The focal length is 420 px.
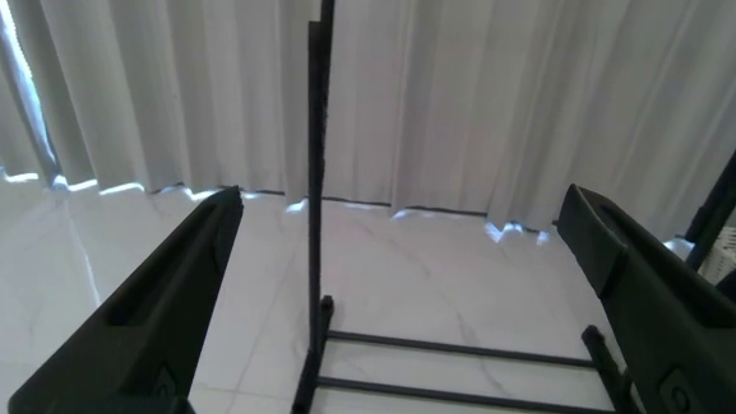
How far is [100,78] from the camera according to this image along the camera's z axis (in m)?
1.32

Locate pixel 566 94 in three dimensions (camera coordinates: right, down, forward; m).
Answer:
(0.621, -0.352, 1.300)

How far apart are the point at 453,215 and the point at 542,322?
0.51 m

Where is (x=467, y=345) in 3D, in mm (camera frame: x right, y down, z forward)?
(255, 356, 1065)

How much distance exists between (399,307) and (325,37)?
0.78 meters

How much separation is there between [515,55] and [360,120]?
1.709 ft

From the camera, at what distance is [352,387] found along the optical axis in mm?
930

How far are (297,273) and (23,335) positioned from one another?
2.147ft

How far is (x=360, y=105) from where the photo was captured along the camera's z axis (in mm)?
1369

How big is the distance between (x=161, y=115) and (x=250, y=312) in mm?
780

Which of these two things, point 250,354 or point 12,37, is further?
point 12,37

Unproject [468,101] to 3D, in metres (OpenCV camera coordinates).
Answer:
(0.325, -0.343, 1.349)

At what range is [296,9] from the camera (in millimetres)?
1199

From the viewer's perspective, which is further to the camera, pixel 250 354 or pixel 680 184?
pixel 680 184

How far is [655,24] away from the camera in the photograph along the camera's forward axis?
3.841 ft

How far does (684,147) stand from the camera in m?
1.34

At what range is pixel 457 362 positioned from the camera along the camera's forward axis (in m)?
1.02

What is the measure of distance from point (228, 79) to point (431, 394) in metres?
1.10

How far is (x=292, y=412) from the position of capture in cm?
83.1

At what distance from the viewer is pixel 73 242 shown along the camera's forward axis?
123.2cm

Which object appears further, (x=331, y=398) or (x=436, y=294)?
(x=436, y=294)
